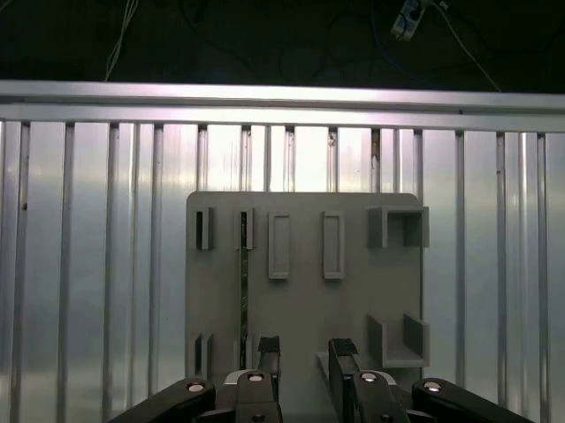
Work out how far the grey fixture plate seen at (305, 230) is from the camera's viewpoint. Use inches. 12.1 in.
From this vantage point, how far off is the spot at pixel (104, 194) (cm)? 31.2 cm.
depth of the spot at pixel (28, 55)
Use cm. 114.5 cm.
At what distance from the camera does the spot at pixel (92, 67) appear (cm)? 114.8 cm.
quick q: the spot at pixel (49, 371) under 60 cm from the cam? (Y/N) Y.
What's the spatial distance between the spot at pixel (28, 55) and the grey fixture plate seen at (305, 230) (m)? 1.310 m.
